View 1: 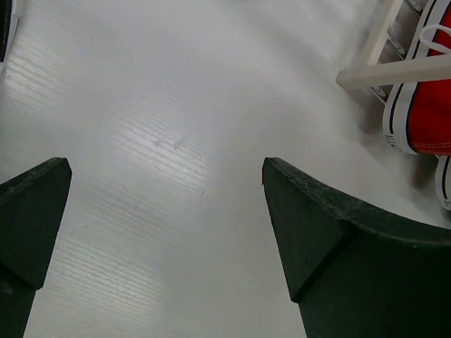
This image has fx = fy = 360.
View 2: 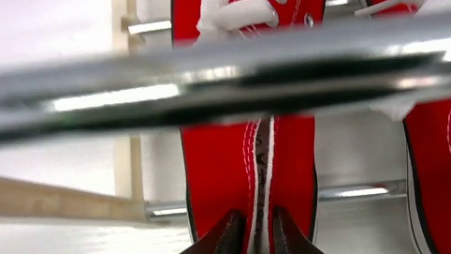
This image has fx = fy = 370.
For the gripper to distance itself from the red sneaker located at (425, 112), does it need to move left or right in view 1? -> Left.
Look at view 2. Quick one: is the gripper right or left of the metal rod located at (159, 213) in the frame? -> Right.
